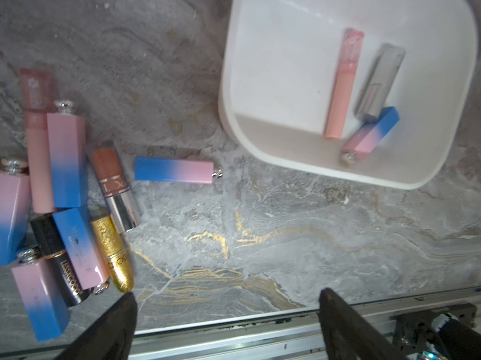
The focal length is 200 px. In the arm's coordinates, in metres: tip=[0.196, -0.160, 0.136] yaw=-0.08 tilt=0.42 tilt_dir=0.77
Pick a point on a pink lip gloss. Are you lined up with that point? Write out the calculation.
Pink lip gloss: at (350, 53)
Spot straight below the gripper: (195, 216)
Gap right in the image ≈ 0.174 m
Gap up in the image ≈ 0.163 m
Image right, in the arm's axes = (cos(yaw), sin(yaw)) = (cos(-0.08), sin(-0.08)) = (0.997, -0.080)
Image up, in the arm's axes = (-sin(yaw), cos(yaw)) = (0.080, 0.997)
Move = gap right * image right + gap up * image up = 0.174 * (0.997, -0.080) + 0.163 * (0.080, 0.997) = (0.187, 0.149) m
Target = tip + move = (0.196, -0.160) + (0.187, 0.149) = (0.383, -0.011) m
Length of the move = sqrt(0.187^2 + 0.149^2) = 0.239 m
Lined up (within 0.02 m)? 0.239 >= 0.02, so no
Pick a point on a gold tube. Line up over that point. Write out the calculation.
Gold tube: at (108, 239)
Spot straight below the gripper: (195, 216)
Gap right in the image ≈ -0.079 m
Gap up in the image ≈ -0.008 m
Image right, in the arm's axes = (cos(yaw), sin(yaw)) = (cos(-0.08), sin(-0.08)) = (0.997, -0.080)
Image up, in the arm's axes = (-sin(yaw), cos(yaw)) = (0.080, 0.997)
Move = gap right * image right + gap up * image up = -0.079 * (0.997, -0.080) + (-0.008) * (0.080, 0.997) = (-0.079, -0.002) m
Target = tip + move = (0.196, -0.160) + (-0.079, -0.002) = (0.117, -0.162) m
Length of the move = sqrt((-0.079)^2 + (-0.002)^2) = 0.079 m
Lined up to begin with (within 0.02 m)? 0.079 >= 0.02, so no
